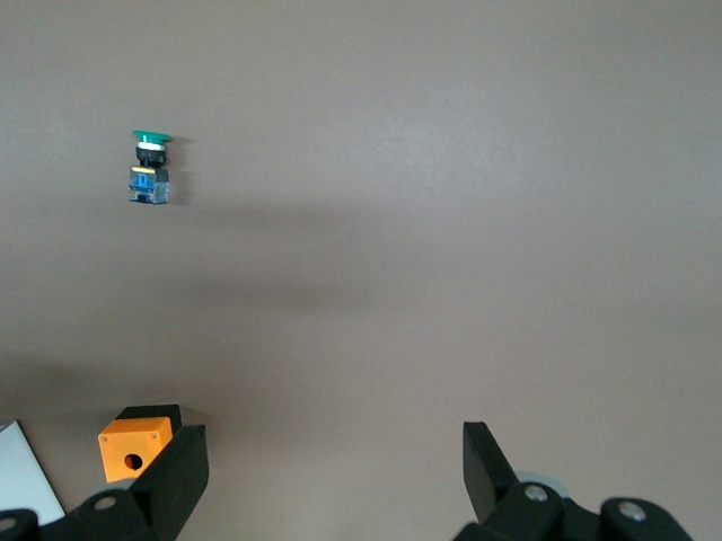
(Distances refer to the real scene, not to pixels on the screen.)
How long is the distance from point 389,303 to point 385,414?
0.153 m

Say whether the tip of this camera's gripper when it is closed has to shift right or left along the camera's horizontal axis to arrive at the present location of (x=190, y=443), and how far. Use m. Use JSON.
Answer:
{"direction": "left", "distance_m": 0.045}

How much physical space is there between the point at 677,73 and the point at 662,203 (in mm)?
148

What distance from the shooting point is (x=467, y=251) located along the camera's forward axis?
537mm

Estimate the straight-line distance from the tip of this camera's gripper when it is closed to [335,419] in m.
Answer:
0.439

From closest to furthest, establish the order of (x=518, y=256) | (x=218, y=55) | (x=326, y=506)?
(x=218, y=55)
(x=518, y=256)
(x=326, y=506)

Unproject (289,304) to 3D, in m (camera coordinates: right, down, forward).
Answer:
(-0.093, 0.041, 0.545)

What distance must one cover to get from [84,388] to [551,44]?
70.9cm

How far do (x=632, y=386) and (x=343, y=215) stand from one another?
1.463ft

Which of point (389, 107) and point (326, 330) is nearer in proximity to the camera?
point (389, 107)

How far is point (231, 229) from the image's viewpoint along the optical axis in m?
0.525

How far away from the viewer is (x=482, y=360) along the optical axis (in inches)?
22.33

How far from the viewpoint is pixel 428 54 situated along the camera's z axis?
489 mm

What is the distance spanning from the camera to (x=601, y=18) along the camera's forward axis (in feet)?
1.590

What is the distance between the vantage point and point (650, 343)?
56.7 cm

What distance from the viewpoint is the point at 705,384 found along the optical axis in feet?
1.906

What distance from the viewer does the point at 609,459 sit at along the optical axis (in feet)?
1.976

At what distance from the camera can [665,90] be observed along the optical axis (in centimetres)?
50.2

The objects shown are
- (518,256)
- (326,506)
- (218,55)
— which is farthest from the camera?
(326,506)

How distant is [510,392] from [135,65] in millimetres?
604

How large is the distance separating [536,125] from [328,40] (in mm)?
257

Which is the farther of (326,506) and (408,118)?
(326,506)

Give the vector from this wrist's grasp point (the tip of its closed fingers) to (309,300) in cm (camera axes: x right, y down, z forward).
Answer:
(-5.6, -2.5, 38.1)

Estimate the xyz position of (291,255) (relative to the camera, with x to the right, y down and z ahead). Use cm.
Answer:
(-8.8, -2.1, 53.3)

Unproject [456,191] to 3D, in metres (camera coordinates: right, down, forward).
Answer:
(0.111, -0.097, 0.521)

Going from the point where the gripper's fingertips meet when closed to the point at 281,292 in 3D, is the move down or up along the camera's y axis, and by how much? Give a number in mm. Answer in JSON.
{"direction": "up", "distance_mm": 35}
